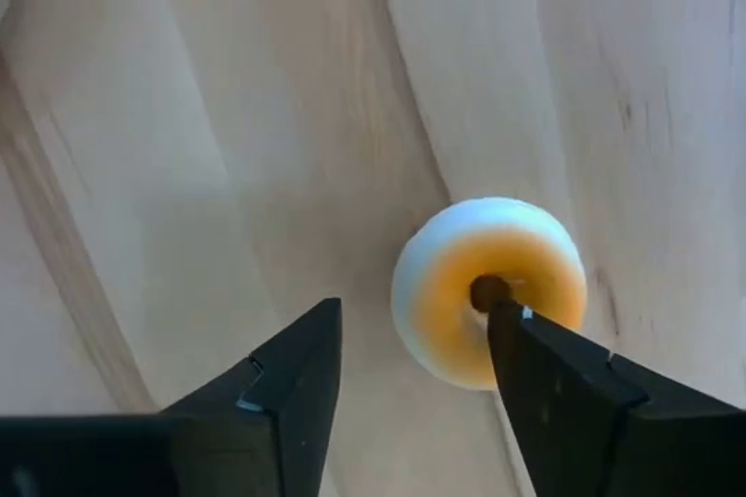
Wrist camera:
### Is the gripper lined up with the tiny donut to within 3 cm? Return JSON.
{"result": true}

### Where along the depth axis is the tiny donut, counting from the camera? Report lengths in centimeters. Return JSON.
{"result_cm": 11.2}

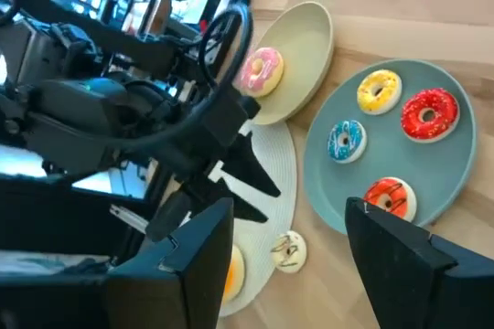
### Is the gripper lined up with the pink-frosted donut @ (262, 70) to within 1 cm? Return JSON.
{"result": false}

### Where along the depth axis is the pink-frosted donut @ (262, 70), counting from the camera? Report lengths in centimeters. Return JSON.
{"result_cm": 47.3}

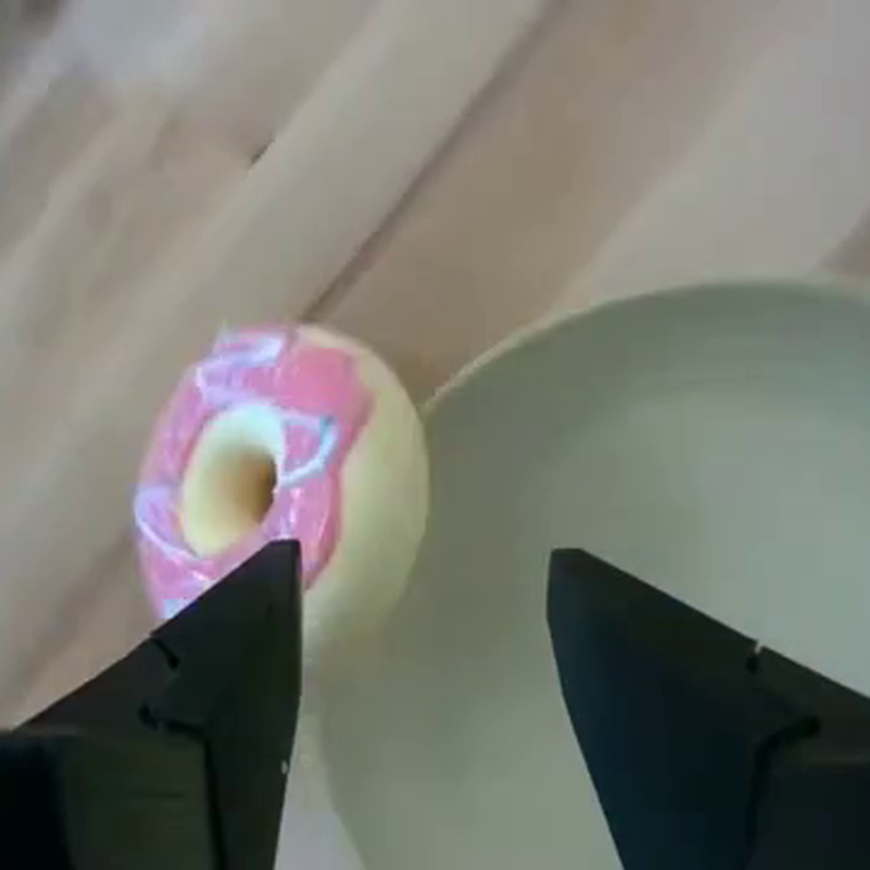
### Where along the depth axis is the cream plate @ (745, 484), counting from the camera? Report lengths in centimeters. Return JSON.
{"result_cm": 19.3}

